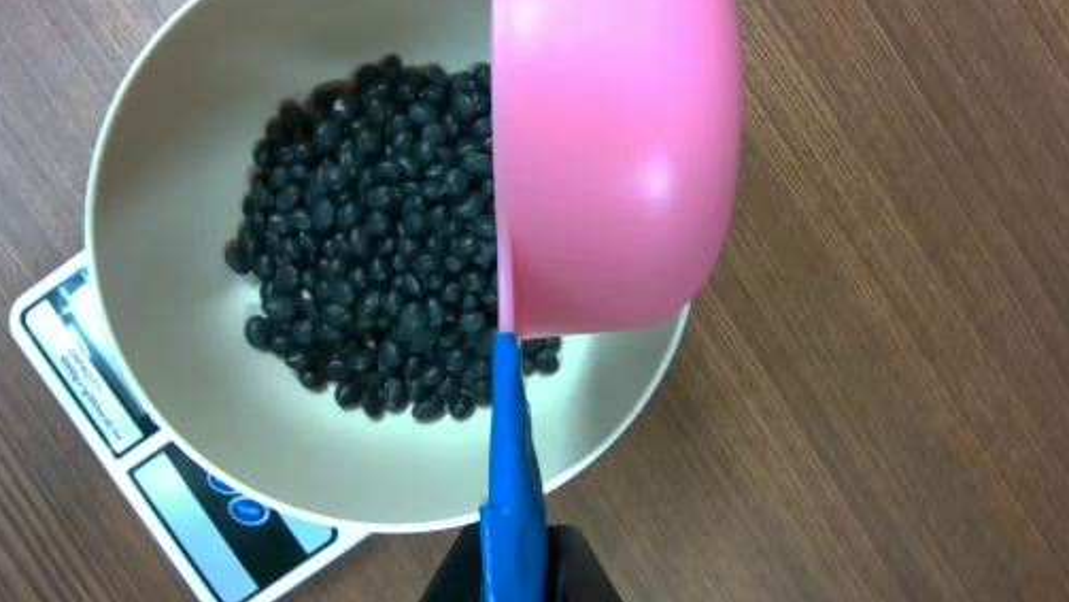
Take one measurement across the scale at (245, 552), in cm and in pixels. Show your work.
True size ≈ 15.5 cm
Edges: (15, 303), (299, 584)
Apparent size = √((299 - 15)² + (584 - 303)²) = 400 px
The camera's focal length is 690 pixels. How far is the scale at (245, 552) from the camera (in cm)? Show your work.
Depth = focal length × true size / apparent size = 690 × 15.5 / 400 = 26.7 cm
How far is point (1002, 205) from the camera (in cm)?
31.3
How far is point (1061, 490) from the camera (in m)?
0.31
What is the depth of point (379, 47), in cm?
23.7
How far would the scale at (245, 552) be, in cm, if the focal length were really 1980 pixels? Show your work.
Depth = focal length × true size / apparent size = 1980 × 15.5 / 400 = 76.7 cm
